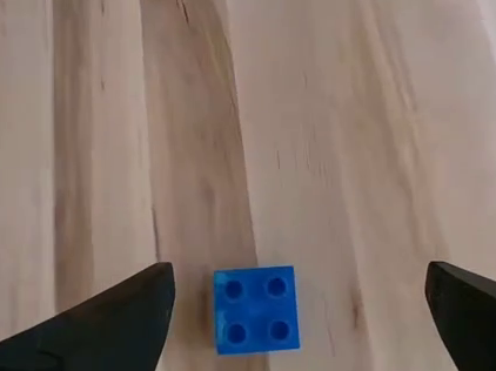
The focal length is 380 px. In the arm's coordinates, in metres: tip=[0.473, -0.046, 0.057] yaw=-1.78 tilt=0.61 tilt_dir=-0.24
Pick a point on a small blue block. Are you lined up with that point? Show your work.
Small blue block: at (255, 308)
Going straight down, the gripper lands at: (295, 286)
Error right in the image ≈ -0.016 m
Error up in the image ≈ -0.008 m
Image right, in the arm's axes = (cos(yaw), sin(yaw)) = (cos(-1.78), sin(-1.78)) = (-0.208, -0.978)
Image up, in the arm's axes = (-sin(yaw), cos(yaw)) = (0.978, -0.208)
Move = error right * image right + error up * image up = -0.016 * (-0.208, -0.978) + (-0.008) * (0.978, -0.208) = (-0.004, 0.017) m
Target = tip + move = (0.473, -0.046) + (-0.004, 0.017) = (0.469, -0.029) m
Length of the move = sqrt((-0.004)^2 + 0.017^2) = 0.017 m
Lined up (within 0.02 m)? 0.017 < 0.02, so yes
